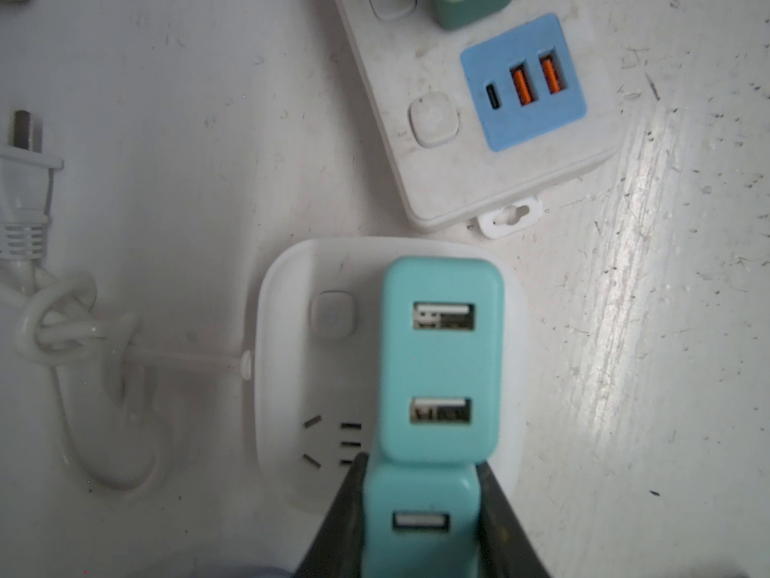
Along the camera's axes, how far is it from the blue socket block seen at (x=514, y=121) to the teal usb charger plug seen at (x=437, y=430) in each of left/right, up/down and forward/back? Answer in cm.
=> left: 2.8 / down: 7.8 / back: 4.2
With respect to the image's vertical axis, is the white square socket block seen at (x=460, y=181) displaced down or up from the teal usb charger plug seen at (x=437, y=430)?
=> up
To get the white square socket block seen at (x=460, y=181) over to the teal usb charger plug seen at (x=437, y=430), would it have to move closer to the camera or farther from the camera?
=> closer
